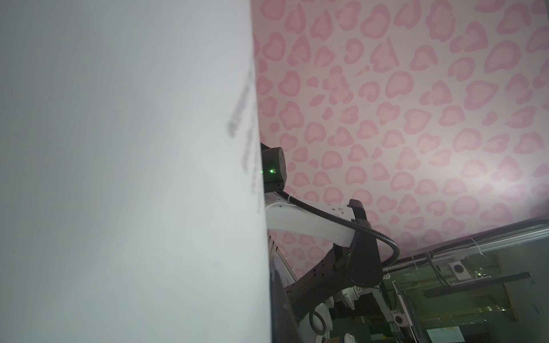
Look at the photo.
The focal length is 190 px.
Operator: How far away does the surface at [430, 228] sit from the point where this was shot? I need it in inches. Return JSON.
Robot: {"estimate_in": 26.3}
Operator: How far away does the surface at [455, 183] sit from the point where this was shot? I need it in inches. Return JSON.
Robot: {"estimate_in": 23.8}
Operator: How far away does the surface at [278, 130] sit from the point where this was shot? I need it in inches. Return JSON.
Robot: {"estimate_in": 26.5}
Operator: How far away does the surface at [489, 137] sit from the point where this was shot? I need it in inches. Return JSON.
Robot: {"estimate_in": 21.5}
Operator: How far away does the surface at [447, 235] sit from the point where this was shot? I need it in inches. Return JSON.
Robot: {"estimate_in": 26.1}
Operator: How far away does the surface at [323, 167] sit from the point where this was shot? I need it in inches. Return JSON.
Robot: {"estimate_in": 27.0}
